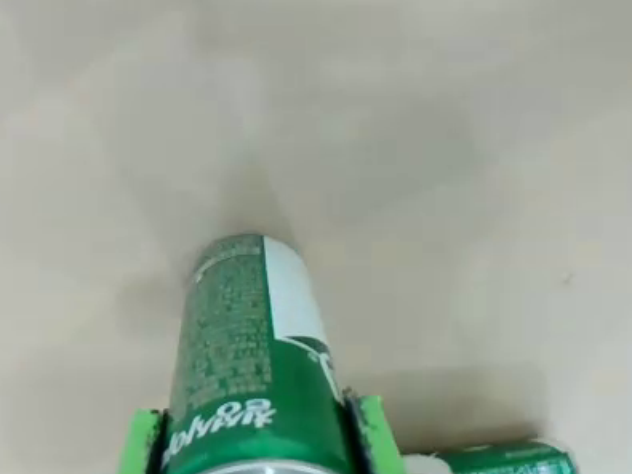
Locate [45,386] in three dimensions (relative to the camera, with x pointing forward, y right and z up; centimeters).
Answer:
(25.1, -13.0, -7.1)

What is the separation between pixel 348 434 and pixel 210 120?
0.14m

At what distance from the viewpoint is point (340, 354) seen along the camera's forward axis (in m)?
0.26

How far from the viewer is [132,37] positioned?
20.6cm

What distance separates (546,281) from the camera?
0.26 meters

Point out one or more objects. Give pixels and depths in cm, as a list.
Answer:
- can (242, 380): 12.8 cm

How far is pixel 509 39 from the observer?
0.22 m

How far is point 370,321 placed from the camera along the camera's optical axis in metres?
0.26

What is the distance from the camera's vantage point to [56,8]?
19.8cm

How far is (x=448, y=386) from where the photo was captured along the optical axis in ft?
0.90

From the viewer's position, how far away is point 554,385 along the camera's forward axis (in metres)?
0.28

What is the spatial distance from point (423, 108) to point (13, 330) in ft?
0.68

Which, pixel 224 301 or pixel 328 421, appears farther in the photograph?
pixel 224 301

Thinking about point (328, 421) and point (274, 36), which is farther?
point (274, 36)

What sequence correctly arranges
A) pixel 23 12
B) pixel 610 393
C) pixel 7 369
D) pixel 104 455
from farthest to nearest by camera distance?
pixel 610 393
pixel 104 455
pixel 7 369
pixel 23 12

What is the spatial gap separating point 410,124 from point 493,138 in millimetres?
38

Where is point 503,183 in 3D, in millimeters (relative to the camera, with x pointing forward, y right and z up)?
(243, 81, 24)

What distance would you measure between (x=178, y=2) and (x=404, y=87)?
94 mm
